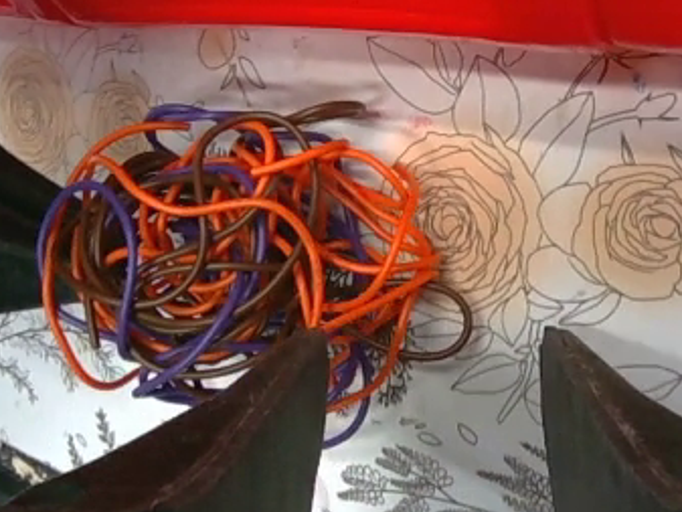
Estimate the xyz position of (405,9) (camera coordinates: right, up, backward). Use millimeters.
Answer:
(11, 40, -128)

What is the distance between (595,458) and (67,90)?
0.19m

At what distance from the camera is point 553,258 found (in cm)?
15.5

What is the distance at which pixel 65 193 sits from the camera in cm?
16.8

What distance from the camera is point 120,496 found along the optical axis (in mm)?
75

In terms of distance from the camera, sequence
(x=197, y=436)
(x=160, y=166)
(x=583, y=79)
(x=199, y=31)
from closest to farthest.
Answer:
(x=197, y=436) < (x=583, y=79) < (x=160, y=166) < (x=199, y=31)

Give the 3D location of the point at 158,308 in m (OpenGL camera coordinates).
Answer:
(-0.036, -0.011, -0.167)

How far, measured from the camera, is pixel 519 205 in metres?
0.16

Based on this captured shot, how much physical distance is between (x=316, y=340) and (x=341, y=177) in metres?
0.05

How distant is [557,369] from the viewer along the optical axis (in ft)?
0.41

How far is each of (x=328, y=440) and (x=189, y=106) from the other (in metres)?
0.09

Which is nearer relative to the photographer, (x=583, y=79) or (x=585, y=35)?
(x=585, y=35)

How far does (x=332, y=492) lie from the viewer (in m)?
0.20

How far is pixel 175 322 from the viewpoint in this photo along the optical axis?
0.16 m

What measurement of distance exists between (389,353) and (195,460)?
0.307 ft

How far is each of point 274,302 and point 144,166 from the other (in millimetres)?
39

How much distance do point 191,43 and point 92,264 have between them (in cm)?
6.8

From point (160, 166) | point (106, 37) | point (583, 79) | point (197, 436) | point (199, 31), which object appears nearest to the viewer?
point (197, 436)

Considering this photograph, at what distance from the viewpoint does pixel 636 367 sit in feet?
0.48

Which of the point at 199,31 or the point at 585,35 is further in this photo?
the point at 199,31

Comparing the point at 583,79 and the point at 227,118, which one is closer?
the point at 583,79

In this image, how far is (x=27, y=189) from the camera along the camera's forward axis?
182 mm

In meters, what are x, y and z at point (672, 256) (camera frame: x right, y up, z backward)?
(0.061, 0.000, -0.140)
